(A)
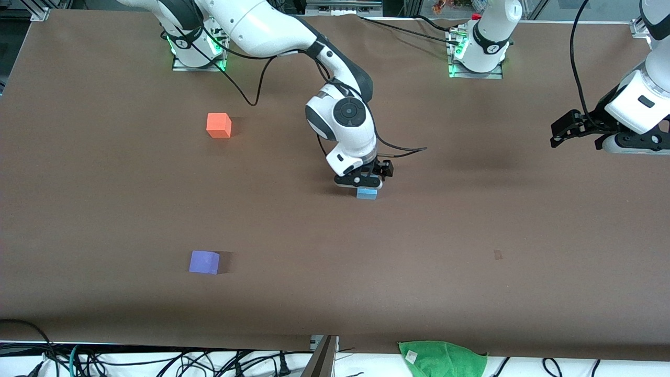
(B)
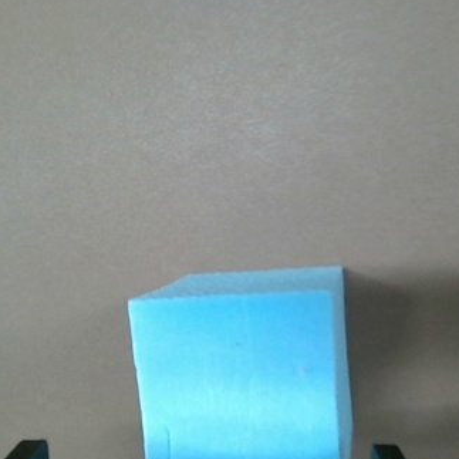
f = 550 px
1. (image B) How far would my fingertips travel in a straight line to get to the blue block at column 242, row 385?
0.031 m
